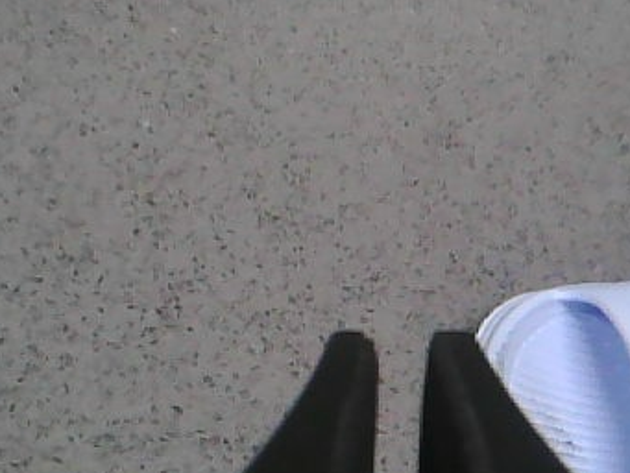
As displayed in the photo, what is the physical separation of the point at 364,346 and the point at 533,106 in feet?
1.100

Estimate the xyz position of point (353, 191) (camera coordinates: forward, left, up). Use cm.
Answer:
(36.0, -1.5, 1.8)

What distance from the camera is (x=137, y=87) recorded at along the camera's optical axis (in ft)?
1.226

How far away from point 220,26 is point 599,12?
0.221 m

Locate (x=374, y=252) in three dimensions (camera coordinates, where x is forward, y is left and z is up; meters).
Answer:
(0.342, -0.022, -0.006)

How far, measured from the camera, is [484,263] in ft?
1.147

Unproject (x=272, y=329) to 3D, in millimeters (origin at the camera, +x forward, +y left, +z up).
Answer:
(311, 14, -31)

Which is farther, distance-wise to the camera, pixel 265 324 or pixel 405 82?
pixel 405 82

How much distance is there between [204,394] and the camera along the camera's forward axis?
0.291 meters

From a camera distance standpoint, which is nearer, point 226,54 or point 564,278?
point 564,278

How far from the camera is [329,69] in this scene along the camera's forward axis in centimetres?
40.8

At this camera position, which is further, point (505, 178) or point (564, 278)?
point (505, 178)

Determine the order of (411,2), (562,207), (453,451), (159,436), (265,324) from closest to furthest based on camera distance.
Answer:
(453,451), (159,436), (265,324), (562,207), (411,2)

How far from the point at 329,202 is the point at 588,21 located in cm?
22.2

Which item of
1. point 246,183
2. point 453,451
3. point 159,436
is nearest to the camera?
point 453,451

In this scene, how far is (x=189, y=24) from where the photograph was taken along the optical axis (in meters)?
0.407

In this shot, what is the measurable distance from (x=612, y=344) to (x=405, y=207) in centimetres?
9.5

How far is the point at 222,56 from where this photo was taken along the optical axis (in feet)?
1.306

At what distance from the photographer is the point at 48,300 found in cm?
30.2

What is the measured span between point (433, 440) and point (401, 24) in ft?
1.198

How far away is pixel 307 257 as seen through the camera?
13.15 inches

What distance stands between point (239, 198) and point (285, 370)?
75mm

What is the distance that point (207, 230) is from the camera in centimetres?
33.3
